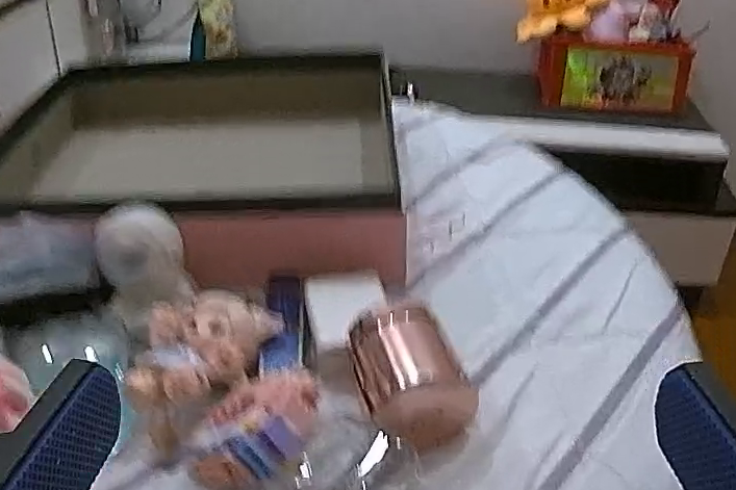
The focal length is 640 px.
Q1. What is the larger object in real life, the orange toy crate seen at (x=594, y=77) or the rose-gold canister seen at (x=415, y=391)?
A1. The orange toy crate

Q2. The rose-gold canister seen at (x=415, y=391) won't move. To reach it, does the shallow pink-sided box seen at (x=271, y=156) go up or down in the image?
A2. Down

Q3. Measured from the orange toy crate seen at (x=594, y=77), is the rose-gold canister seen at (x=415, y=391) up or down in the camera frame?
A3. Down

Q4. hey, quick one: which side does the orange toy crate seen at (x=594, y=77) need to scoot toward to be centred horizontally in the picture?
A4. Left

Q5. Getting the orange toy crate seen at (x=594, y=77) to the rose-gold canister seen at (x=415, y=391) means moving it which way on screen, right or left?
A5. Left

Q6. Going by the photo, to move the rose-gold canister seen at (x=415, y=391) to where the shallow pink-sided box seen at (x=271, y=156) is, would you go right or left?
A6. Left

